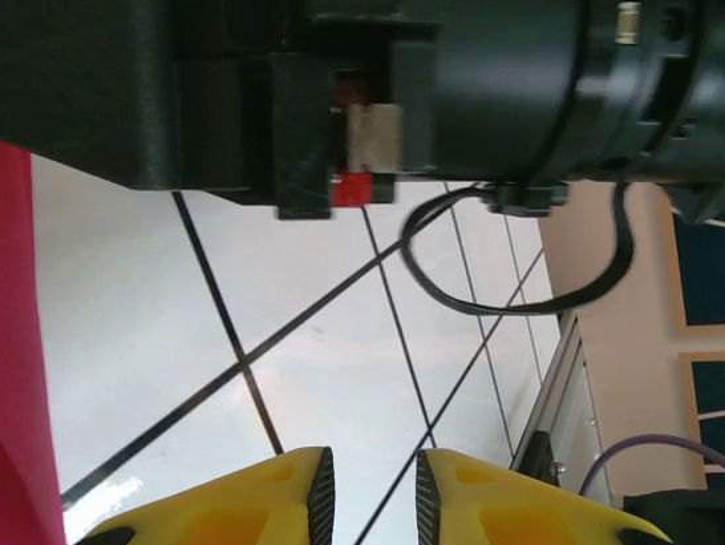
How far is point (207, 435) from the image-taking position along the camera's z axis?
164 millimetres

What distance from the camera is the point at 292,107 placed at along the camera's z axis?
2.96 inches

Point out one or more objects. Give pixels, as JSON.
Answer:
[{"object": "looped black cable", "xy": [477, 297]}]

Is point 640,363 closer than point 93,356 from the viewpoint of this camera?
No

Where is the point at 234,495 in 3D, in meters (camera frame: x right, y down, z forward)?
(-0.017, 0.030, 0.071)

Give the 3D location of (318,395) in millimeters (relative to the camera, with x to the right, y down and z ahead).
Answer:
(-18, 49, 210)

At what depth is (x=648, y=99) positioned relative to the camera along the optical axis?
0.098 meters

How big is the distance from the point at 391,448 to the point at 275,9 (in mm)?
215

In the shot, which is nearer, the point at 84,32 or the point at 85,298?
the point at 84,32

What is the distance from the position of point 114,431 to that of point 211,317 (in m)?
0.045

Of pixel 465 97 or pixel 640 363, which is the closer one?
pixel 465 97

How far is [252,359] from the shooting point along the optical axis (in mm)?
183

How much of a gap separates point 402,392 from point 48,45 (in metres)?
0.223

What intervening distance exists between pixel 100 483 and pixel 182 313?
0.051 meters

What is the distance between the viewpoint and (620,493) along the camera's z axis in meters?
0.673

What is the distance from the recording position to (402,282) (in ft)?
0.905

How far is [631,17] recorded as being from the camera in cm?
9.1

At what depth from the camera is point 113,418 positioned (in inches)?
5.49
